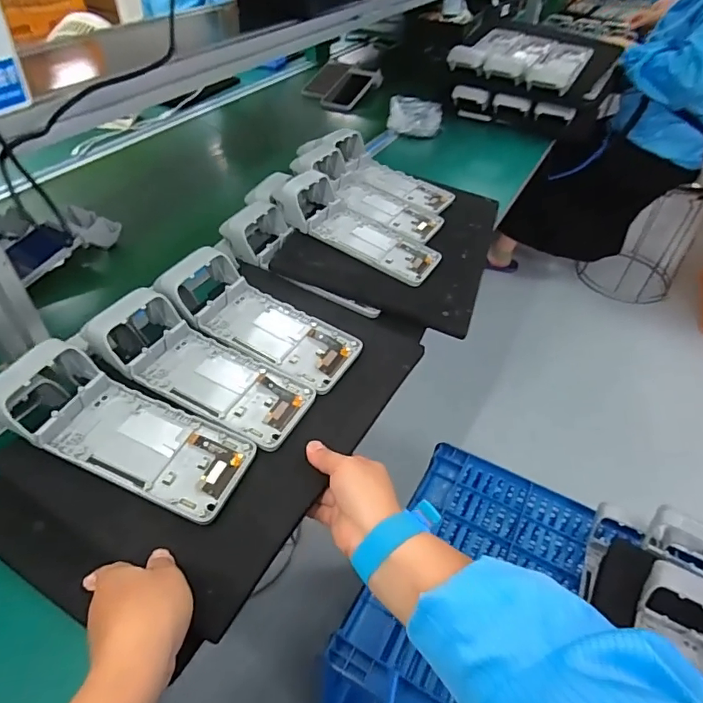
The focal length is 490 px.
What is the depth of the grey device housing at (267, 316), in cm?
52.0
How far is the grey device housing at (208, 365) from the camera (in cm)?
47.0
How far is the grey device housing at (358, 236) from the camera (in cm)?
64.6
